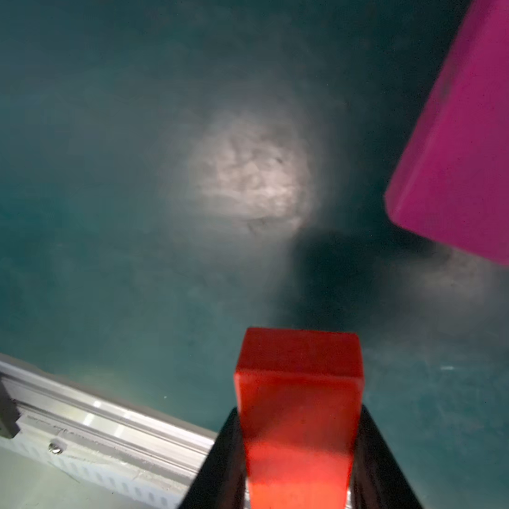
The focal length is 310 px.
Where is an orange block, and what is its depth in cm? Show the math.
Pixel: (299, 369)
Edges: (240, 420), (357, 427)
Size in the image = sqrt((357 - 240)^2 + (427 - 420)^2) = 117 px
True size ≈ 3.0 cm
Distance = focal length * true size / size in the image = 310 * 3.0 / 117 = 7.9 cm
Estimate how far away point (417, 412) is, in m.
0.123
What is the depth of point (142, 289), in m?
0.122
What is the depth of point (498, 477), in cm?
13.3
